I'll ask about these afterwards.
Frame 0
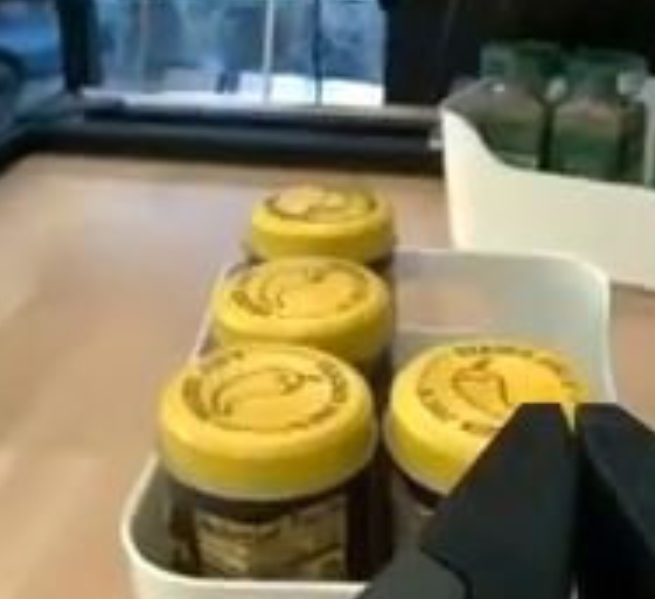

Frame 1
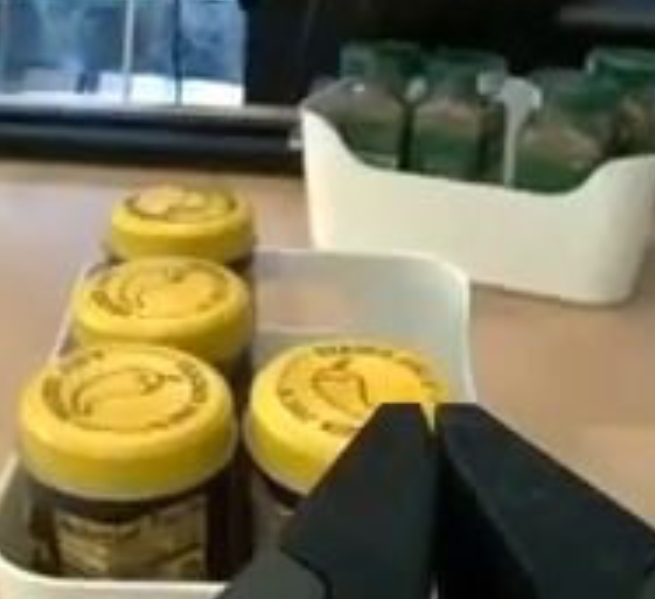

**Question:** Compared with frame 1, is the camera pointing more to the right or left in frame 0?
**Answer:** left

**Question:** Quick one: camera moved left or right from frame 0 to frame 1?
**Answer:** right

